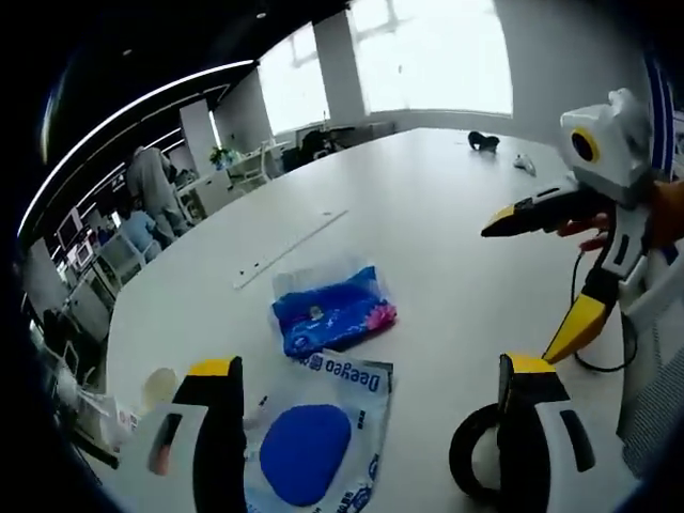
Q: What is the range offset of point column 191, row 281 behind point column 550, row 335? A rough figure will do.
A: approximately 214 millimeters
Q: For this image, is the camera closer to point column 336, row 297 or not, when compared with point column 487, row 426? (yes/no)
A: no
Q: Where along the depth axis is point column 257, row 376, counting from the camera? A rough figure will do.
A: approximately 217 millimeters
Q: I'm trying to figure out if point column 221, row 188 or point column 413, row 439 is closer to the camera. Which?
A: point column 413, row 439
Q: Say how far point column 257, row 376 is from point column 413, row 439. A rough figure will do.
A: approximately 181 millimeters
